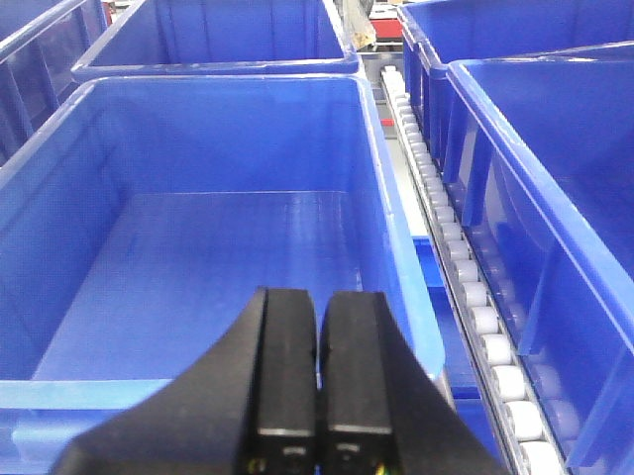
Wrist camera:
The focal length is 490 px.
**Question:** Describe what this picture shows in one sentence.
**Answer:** A dark gripper reaches over an empty blue bin, with more blue bins around it and a strip of white rollers running alongside.

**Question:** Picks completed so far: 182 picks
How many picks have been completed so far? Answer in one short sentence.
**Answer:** So far, 182 picks have been completed.

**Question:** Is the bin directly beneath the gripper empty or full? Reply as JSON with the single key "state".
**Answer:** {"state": "empty"}

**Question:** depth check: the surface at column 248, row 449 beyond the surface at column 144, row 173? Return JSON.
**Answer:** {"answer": false}

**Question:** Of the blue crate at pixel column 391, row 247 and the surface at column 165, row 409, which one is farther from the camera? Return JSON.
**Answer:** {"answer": "blue crate at pixel column 391, row 247"}

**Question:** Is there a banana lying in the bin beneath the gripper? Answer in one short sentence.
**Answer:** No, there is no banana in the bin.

